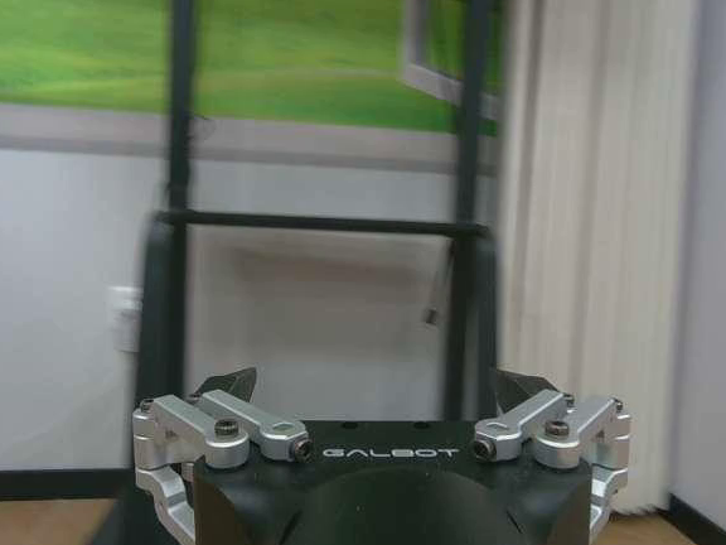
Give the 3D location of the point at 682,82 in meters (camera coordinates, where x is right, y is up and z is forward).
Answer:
(0.611, 0.364, 0.947)

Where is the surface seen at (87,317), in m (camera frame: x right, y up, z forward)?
(-0.540, -0.088, 0.947)

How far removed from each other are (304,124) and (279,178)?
4.70 inches

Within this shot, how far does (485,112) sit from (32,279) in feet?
3.16

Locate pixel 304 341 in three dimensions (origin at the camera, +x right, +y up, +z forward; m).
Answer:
(-0.122, -0.142, 1.023)

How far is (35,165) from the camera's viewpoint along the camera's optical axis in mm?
905

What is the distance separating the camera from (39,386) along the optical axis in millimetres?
946

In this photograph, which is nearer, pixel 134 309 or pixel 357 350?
pixel 134 309

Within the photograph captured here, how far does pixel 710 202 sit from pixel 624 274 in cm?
20.6

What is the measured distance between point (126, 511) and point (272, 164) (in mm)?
642

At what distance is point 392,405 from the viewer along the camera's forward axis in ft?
3.50

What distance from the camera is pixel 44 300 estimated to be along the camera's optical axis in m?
0.93

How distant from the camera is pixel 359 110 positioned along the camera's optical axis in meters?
0.99

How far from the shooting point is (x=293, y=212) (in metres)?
0.98

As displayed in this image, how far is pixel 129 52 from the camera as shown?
2.993 ft

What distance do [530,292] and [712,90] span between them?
516mm

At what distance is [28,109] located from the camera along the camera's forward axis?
0.89 metres

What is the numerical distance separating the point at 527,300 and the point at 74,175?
2.926ft

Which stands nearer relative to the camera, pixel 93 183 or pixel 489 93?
pixel 93 183

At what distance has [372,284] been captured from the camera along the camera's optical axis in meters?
1.03
